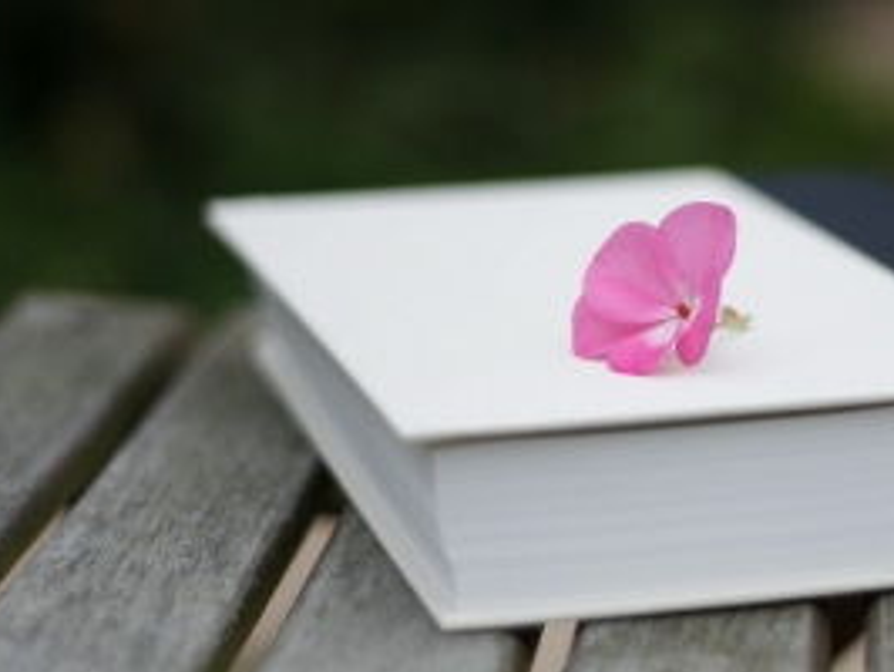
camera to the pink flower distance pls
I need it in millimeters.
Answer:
620
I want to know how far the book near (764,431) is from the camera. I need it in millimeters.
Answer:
590
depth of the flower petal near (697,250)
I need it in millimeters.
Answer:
631
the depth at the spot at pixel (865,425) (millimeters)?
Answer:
596
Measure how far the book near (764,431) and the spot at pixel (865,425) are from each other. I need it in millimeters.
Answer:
22
